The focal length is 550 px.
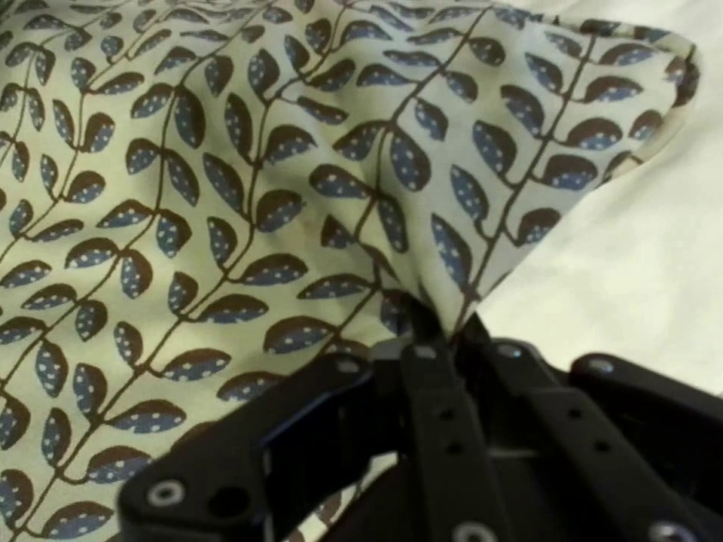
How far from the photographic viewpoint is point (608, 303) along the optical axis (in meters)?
0.288

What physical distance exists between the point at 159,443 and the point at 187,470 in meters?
0.092

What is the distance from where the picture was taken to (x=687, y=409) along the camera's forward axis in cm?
10.8

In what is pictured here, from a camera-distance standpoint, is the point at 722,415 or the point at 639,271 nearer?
the point at 722,415

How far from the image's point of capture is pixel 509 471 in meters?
0.093

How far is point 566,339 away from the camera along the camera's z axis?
29.3 cm

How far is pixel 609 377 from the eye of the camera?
11.8 cm

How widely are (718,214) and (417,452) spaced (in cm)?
25.7

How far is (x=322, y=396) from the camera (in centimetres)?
10.9

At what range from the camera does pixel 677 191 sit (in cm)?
28.5

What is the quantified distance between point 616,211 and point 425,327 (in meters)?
0.191

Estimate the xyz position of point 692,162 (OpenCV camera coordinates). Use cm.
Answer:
(16.5, -5.4, 28.6)

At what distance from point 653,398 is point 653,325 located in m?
0.193

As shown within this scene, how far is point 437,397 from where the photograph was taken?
0.103 meters

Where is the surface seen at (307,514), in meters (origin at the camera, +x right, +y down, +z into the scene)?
(-0.011, 0.049, 0.110)

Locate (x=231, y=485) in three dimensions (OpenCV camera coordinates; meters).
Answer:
(-0.021, 0.034, 0.086)

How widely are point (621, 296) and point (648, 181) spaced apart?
0.061 meters

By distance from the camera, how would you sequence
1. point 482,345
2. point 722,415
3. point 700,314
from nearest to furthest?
point 722,415, point 482,345, point 700,314

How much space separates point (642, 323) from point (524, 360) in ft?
0.618

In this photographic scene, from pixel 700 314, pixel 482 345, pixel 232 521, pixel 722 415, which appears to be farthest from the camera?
pixel 700 314

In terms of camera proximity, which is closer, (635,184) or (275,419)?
(275,419)

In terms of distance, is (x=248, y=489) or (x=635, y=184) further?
(x=635, y=184)

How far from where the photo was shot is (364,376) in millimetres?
118
